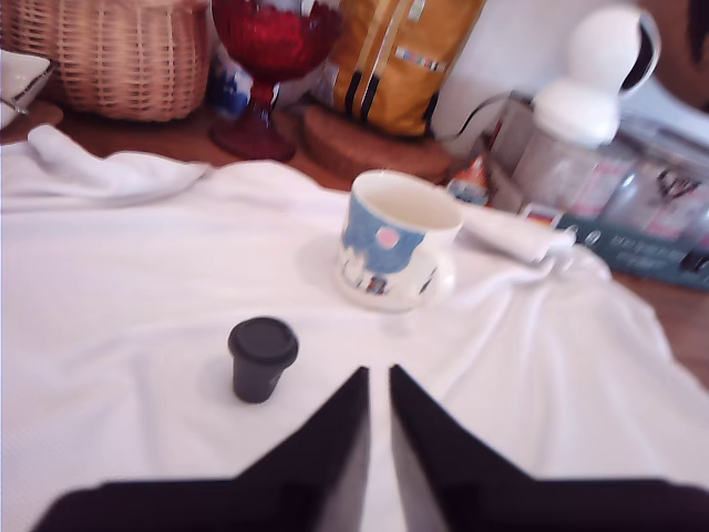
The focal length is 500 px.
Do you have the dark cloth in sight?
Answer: No.
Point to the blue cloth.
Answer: No blue cloth visible.
Depth to pixel (548, 447), please. I need it in meters.
Answer: Roughly 0.314 metres.
Judging from the image, how far is pixel (472, 314) from pixel (569, 103), in meters?
Answer: Roughly 0.248 metres.
